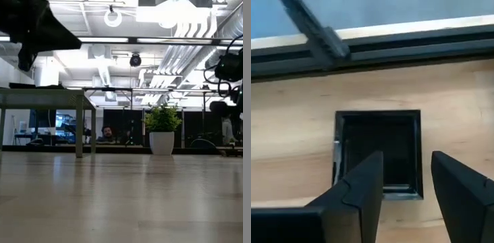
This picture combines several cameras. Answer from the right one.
**Tell me whether the square black mini plate at (379, 146) is left or right of the end effector.**
left

**how far do the fingers have to go forward to get to the square black mini plate at (379, 146)
Measure in cm. Round it.**
about 5 centimeters

